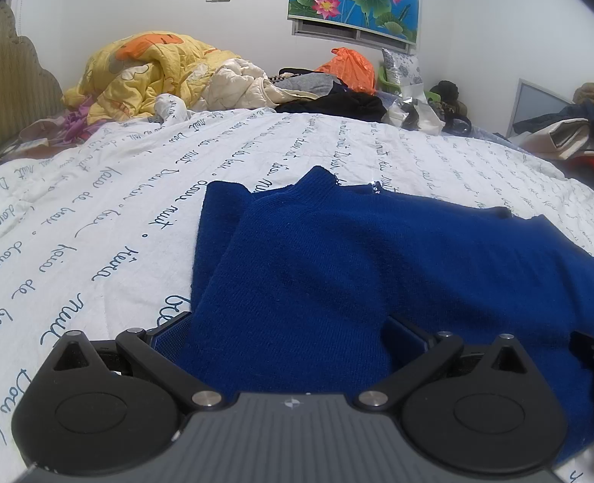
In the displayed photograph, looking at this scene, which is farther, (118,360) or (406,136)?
(406,136)

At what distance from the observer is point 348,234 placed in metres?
0.195

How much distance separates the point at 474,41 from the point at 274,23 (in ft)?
6.032

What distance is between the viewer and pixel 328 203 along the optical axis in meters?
0.261

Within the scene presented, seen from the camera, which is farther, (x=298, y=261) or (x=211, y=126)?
(x=211, y=126)

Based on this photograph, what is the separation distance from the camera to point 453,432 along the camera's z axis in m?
0.043

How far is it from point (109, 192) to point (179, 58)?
620 mm

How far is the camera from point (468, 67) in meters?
1.951

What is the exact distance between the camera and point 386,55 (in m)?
1.944

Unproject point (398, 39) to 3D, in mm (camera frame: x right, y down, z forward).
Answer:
(896, -1785, 1919)

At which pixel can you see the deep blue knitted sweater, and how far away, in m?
(370, 253), 0.183 m

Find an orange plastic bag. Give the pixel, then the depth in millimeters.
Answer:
[347,68], 1264 millimeters

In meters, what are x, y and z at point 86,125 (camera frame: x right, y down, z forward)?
(-0.583, -0.328, 0.581)

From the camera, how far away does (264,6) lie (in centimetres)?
154.5

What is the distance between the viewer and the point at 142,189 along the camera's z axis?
29.8 centimetres

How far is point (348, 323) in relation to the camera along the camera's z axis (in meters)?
0.148

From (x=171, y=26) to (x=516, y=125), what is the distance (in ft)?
8.646

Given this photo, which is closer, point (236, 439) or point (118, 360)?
point (236, 439)

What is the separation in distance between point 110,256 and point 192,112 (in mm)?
543

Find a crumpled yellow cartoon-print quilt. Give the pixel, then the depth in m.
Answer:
(142, 74), 0.599 m
